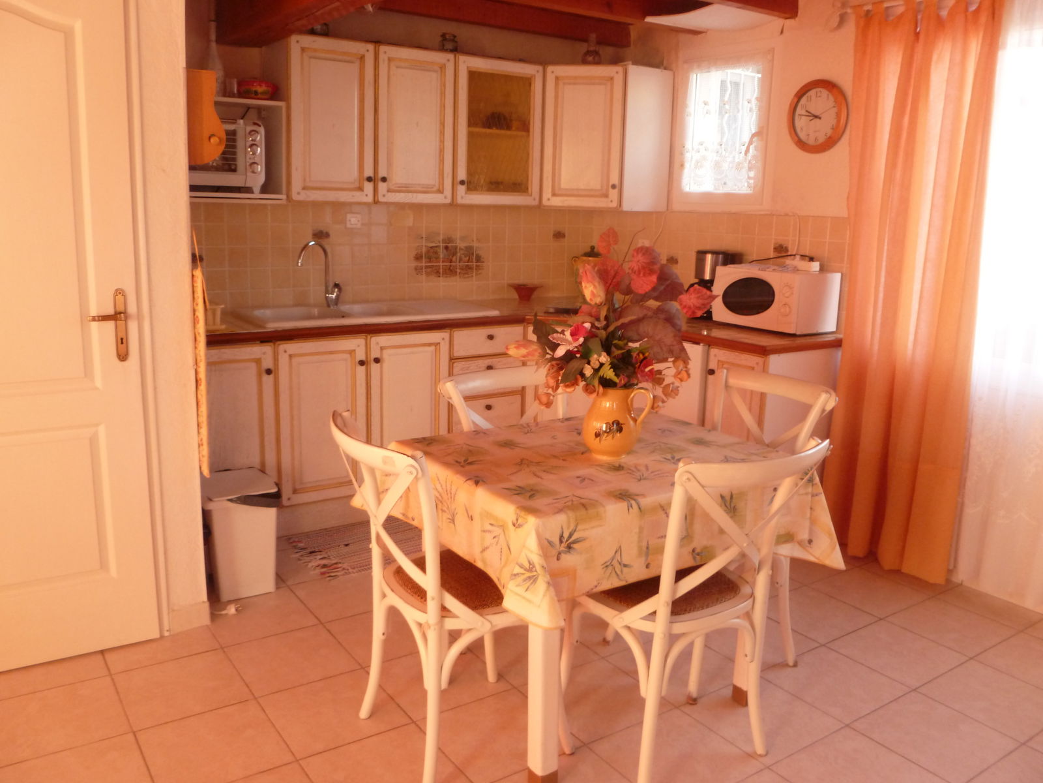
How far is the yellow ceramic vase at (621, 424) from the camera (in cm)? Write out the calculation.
Edge pixels: (617, 388), (617, 459)
Actual size ≈ 19.2 cm
Size in pixels = 459 − 388 = 71 px
Focal length ≈ 840 px
Distance from the camera = focal length × actual size / size in pixels = 840 × 19.2 / 71 = 227.2 cm
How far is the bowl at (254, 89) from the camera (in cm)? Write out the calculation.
Edge pixels: (236, 87), (277, 90)
Actual size ≈ 17.2 cm
Size in pixels = √((277 − 236)² + (90 − 87)²) = 41 px
Distance from the camera = focal length × actual size / size in pixels = 840 × 17.2 / 41 = 352.4 cm
